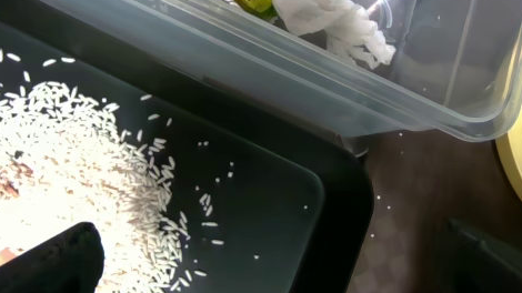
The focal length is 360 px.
### In this picture, the black tray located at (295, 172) is left of the gripper or right? Answer in JSON.
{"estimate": "right"}

### how far forward must the claw go to be level with the black tray
Give it in millimeters. No need to be exact. Answer in JSON.
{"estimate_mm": 107}

